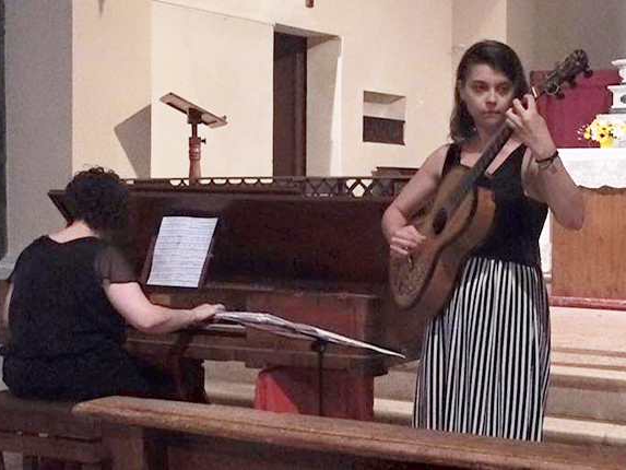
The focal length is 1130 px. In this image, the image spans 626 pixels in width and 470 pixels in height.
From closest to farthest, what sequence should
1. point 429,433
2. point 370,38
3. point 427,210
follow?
point 429,433 < point 427,210 < point 370,38

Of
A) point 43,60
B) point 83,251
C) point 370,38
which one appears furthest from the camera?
point 370,38

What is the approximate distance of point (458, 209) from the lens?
272 cm

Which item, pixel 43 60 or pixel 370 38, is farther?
pixel 370 38

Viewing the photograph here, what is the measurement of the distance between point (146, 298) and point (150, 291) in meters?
0.25

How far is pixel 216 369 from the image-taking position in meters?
5.57

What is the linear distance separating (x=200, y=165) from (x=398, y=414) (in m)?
3.27

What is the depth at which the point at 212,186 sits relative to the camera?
4631 mm

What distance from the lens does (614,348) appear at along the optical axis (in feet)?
17.4

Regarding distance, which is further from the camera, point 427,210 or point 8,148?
point 8,148

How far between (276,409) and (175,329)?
45 cm

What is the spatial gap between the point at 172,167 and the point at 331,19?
94.6 inches

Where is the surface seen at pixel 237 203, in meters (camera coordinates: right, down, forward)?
(-0.30, -0.12, 4.43)

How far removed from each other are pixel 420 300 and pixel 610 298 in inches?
170

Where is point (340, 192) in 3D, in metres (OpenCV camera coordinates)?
(0.12, -0.19, 5.04)

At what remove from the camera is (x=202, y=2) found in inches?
305

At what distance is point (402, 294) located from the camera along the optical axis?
2861 mm

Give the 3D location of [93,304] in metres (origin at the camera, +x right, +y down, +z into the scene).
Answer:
(-0.70, 0.22, 3.61)

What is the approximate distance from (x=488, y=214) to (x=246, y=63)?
569 centimetres

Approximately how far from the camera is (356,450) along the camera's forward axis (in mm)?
2106

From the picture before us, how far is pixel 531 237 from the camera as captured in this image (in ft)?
8.90

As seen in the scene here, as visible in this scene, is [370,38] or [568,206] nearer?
[568,206]

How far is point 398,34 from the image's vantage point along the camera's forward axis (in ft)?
32.3
